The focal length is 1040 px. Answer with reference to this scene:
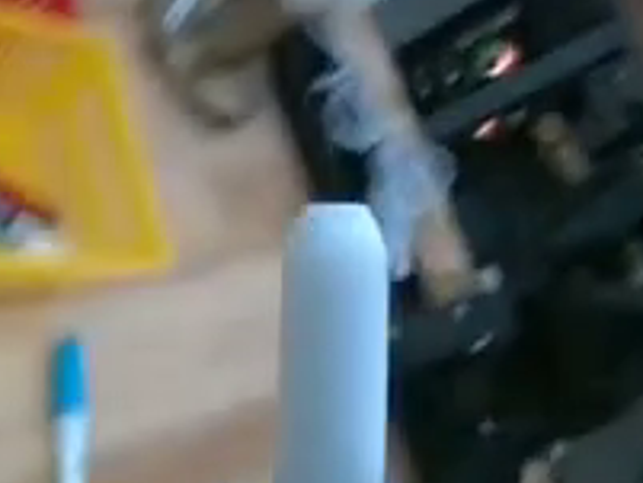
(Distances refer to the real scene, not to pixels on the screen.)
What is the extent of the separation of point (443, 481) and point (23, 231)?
12.69 inches

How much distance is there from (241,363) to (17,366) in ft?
0.509

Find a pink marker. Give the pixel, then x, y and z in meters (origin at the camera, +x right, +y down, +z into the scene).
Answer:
[327,471], at (0.000, 0.020, 0.089)

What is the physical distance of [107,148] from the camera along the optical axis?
1.551 feet

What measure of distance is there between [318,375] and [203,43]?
55.1 cm

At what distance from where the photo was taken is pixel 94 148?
1.559 feet

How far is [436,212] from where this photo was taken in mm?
803

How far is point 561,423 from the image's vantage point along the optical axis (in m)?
0.634

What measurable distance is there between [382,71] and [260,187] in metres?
0.224

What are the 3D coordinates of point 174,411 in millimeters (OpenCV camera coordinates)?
(-73, 84, 504)

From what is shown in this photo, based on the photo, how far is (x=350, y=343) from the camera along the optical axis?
87 millimetres

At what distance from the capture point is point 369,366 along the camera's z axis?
0.089 m

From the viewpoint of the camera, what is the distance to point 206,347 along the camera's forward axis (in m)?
0.542

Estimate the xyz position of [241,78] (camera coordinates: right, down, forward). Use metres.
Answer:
(-0.050, -0.098, 0.647)

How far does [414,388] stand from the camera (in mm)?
664
